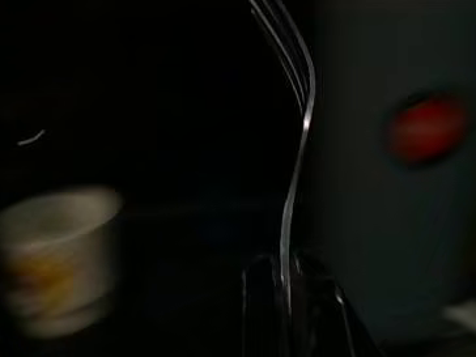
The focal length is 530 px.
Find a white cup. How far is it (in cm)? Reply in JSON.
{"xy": [52, 237], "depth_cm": 38.0}
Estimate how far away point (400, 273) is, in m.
0.359
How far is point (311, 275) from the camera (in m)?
0.089
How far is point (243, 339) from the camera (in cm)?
7.9
